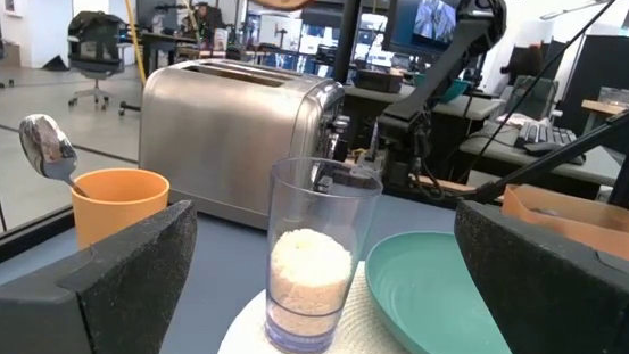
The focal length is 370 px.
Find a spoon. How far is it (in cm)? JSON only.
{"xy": [46, 147], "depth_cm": 28.3}
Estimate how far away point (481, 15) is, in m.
0.692
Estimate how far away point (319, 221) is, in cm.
26.2
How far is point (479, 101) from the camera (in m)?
1.146
